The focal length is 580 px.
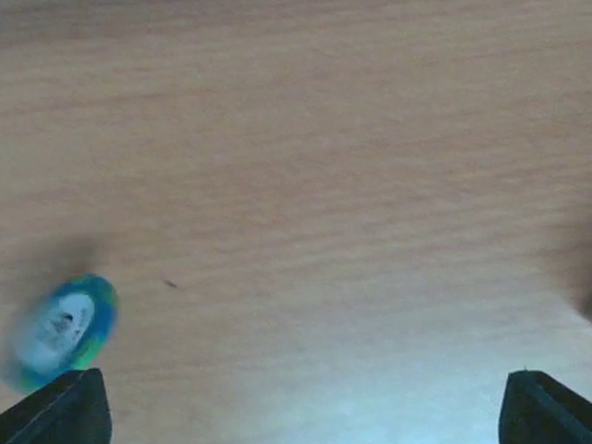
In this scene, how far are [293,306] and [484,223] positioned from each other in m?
0.07

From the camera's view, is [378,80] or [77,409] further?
[378,80]

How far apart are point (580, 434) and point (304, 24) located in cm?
14.6

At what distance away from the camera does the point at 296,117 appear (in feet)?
0.61

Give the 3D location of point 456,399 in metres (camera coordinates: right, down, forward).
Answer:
(0.057, 0.063, 0.207)

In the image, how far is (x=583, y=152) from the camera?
19.6 cm

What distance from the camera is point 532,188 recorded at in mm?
197

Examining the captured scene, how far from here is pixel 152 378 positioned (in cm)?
19.7

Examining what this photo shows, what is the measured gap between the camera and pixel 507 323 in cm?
20.4

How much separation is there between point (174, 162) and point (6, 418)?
4.72 inches

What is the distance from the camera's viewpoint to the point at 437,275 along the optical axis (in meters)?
0.20

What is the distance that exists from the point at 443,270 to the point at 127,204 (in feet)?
0.35

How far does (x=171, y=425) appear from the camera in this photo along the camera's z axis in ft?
0.66

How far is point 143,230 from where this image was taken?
0.619 ft

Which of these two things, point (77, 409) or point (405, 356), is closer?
point (77, 409)

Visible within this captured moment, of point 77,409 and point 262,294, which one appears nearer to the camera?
point 77,409

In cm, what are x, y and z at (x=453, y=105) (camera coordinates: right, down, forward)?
(5.3, -3.9, 19.0)
